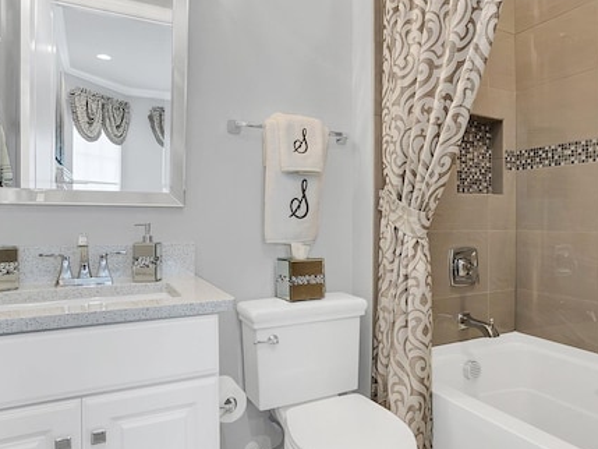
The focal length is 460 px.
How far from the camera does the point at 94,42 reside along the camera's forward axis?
177 cm

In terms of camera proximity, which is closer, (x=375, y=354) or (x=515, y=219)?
(x=375, y=354)

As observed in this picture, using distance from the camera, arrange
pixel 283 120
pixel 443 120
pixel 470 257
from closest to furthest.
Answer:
pixel 443 120, pixel 283 120, pixel 470 257

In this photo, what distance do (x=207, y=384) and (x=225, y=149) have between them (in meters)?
0.96

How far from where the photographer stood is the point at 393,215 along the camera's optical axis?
1842mm

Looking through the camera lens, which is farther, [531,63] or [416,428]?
[531,63]

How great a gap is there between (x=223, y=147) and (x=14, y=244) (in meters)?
0.80

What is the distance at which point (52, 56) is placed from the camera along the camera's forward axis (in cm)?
171

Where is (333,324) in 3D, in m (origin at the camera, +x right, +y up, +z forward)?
(0.15, -0.40, 1.87)

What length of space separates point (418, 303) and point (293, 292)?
501 mm

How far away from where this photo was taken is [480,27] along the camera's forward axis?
1.45m

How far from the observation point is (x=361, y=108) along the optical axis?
211 centimetres

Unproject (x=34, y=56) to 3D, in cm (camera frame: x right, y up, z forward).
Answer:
(-90, 58, 169)

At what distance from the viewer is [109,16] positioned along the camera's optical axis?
5.86ft

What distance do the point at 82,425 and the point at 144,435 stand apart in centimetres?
15

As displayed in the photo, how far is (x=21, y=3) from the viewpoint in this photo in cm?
168

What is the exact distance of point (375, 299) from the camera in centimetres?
203

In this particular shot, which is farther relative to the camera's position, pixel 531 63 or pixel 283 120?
pixel 531 63

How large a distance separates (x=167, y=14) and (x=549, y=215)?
1967mm

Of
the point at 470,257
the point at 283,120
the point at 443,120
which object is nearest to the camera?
the point at 443,120

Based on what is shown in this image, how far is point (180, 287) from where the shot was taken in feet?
5.20

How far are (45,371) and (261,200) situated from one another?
103 centimetres

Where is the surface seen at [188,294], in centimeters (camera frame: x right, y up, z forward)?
(-32, -21, 143)
